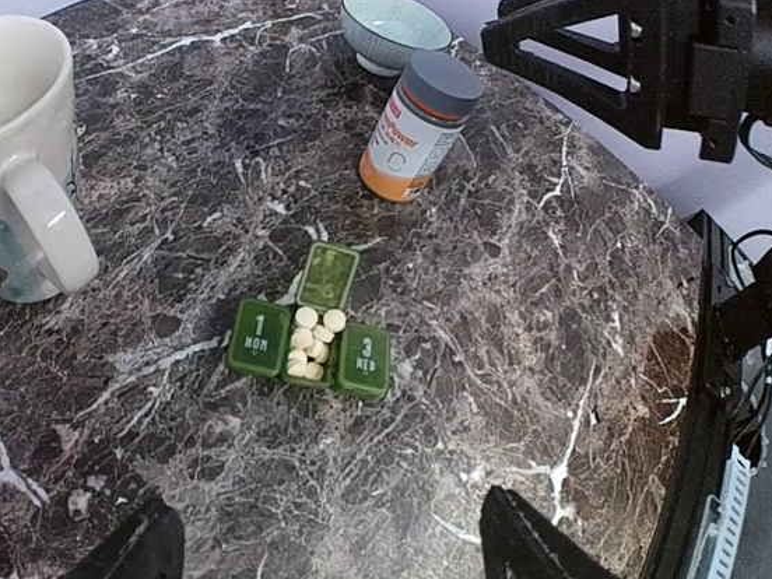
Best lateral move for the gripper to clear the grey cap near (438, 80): left.
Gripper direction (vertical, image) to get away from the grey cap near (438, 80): down.
